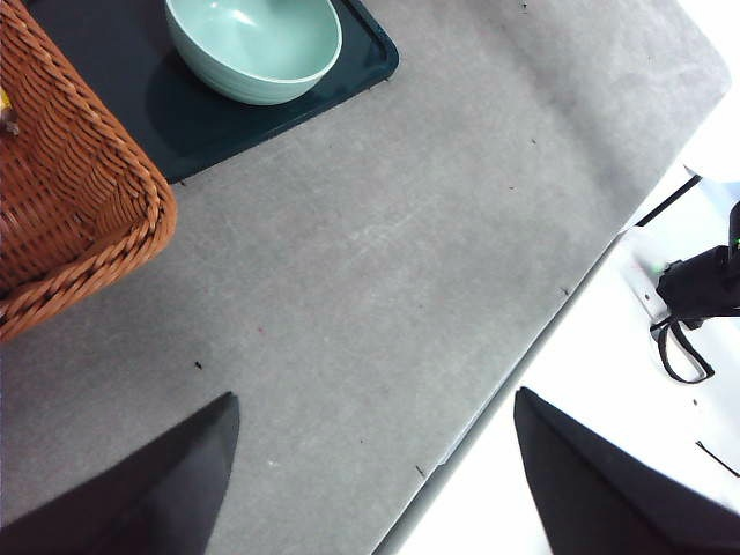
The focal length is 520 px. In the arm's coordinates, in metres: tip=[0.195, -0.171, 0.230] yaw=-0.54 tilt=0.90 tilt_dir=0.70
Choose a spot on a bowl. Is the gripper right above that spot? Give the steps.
Bowl: pixel (258, 51)
Spot straight below the gripper: (239, 492)
Gap right in the image ≈ -0.026 m, after correcting for the viewing angle (in raw pixels, the point is right of the landing spot)
Gap up in the image ≈ 0.320 m
Image right, in the arm's axes = (cos(yaw), sin(yaw)) = (cos(-0.54), sin(-0.54)) = (0.858, -0.514)
Image up, in the arm's axes = (-sin(yaw), cos(yaw)) = (0.514, 0.858)
Move = gap right × image right + gap up × image up = -0.026 × (0.858, -0.514) + 0.320 × (0.514, 0.858) = (0.142, 0.288) m
Goal = tip + move = (0.195, -0.171) + (0.142, 0.288) = (0.337, 0.117) m
Length of the move = √(0.142² + 0.288²) = 0.321 m
Lined up (within 0.02 m)? 0.321 ≥ 0.02, so no
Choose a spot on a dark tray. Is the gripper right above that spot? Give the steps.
Dark tray: pixel (189, 127)
Spot straight below the gripper: (239, 492)
Gap right in the image ≈ -0.065 m
Gap up in the image ≈ 0.231 m
Image right, in the arm's axes = (cos(yaw), sin(yaw)) = (cos(-0.54), sin(-0.54)) = (0.858, -0.514)
Image up, in the arm's axes = (-sin(yaw), cos(yaw)) = (0.514, 0.858)
Move = gap right × image right + gap up × image up = -0.065 × (0.858, -0.514) + 0.231 × (0.514, 0.858) = (0.063, 0.232) m
Goal = tip + move = (0.195, -0.171) + (0.063, 0.232) = (0.258, 0.061) m
Length of the move = √(0.063² + 0.232²) = 0.240 m
Lined up (within 0.02 m)? 0.240 ≥ 0.02, so no
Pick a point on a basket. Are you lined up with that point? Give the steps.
Basket: pixel (88, 208)
Spot straight below the gripper: (239, 492)
Gap right in the image ≈ -0.106 m
Gap up in the image ≈ 0.143 m
Image right, in the arm's axes = (cos(yaw), sin(yaw)) = (cos(-0.54), sin(-0.54)) = (0.858, -0.514)
Image up, in the arm's axes = (-sin(yaw), cos(yaw)) = (0.514, 0.858)
Move = gap right × image right + gap up × image up = -0.106 × (0.858, -0.514) + 0.143 × (0.514, 0.858) = (-0.017, 0.177) m
Goal = tip + move = (0.195, -0.171) + (-0.017, 0.177) = (0.178, 0.006) m
Length of the move = √((-0.017)² + 0.177²) = 0.178 m
Lined up (within 0.02 m)? 0.178 ≥ 0.02, so no
